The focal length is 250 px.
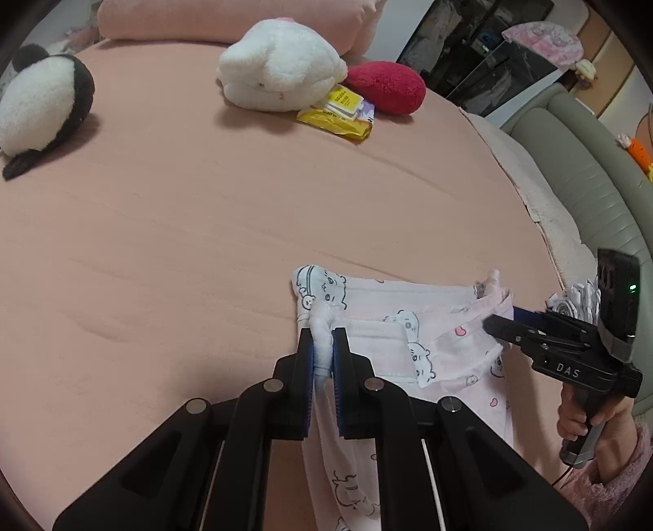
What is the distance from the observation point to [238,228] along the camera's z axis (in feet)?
0.61

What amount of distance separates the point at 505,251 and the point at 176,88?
0.59 metres

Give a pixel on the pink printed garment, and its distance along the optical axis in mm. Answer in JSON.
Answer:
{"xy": [408, 339], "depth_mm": 178}

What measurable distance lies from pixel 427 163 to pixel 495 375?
0.34 meters

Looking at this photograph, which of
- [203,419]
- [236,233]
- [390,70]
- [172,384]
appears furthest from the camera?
[390,70]

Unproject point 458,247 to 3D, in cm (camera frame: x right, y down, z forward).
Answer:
(17.3, -2.9, 28.1)

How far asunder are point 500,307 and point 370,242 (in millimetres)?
159

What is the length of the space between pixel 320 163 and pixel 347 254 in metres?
0.12

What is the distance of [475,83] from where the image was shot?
52.66 inches

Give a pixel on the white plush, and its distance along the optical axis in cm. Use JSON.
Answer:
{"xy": [282, 65], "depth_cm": 20.2}

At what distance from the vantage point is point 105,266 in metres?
0.13

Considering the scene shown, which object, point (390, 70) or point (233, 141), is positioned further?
point (390, 70)

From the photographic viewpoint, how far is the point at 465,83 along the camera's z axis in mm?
1374

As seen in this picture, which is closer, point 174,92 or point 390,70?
point 174,92

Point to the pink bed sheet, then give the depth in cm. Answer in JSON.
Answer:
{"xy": [184, 229], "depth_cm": 17.0}

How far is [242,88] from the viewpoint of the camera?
242mm

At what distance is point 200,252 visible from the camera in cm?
16.7

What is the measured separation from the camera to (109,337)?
0.12 metres

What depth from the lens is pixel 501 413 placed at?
0.567 feet

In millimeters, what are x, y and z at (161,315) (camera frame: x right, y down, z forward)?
(-101, 28, 136)

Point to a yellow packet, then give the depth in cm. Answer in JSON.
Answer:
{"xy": [339, 119], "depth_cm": 29.5}
